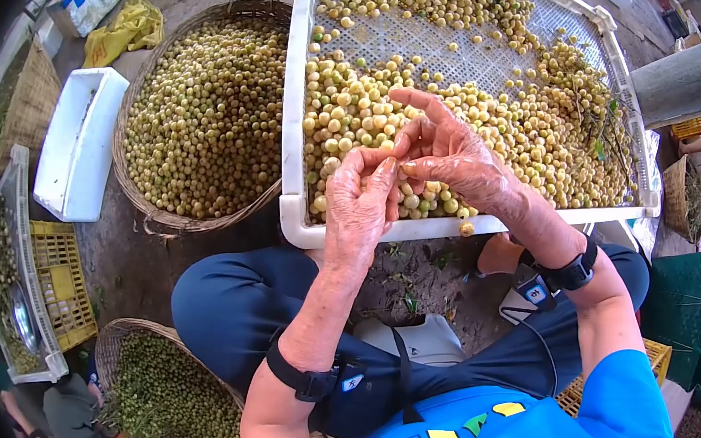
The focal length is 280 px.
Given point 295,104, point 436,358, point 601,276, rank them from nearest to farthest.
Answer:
point 601,276 < point 295,104 < point 436,358

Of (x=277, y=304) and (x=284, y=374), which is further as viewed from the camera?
(x=277, y=304)

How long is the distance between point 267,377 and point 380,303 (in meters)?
0.50

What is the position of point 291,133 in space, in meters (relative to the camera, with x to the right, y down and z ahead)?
(-0.075, -0.105, 0.332)

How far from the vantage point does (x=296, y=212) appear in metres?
0.31

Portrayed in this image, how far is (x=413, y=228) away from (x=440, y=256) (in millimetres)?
402

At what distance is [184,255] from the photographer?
0.66m

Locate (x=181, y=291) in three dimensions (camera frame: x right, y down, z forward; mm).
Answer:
(-191, 77, 263)

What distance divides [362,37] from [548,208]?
1.202 feet

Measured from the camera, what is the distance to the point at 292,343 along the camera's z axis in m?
0.23

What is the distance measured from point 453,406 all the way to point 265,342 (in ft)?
0.79

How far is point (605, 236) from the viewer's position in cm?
59.3

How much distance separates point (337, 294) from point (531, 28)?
25.43 inches

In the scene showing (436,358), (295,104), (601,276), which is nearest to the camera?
(601,276)

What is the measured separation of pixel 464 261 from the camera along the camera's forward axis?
0.69 m

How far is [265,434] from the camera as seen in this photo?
211 mm

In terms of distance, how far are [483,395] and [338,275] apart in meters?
0.27

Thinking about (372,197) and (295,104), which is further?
(295,104)

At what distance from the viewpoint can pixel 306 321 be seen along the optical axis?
0.766ft

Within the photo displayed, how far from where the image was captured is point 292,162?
0.33m

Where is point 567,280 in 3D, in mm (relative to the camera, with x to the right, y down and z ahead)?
(223, 64, 222)

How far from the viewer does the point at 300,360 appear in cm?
22.7
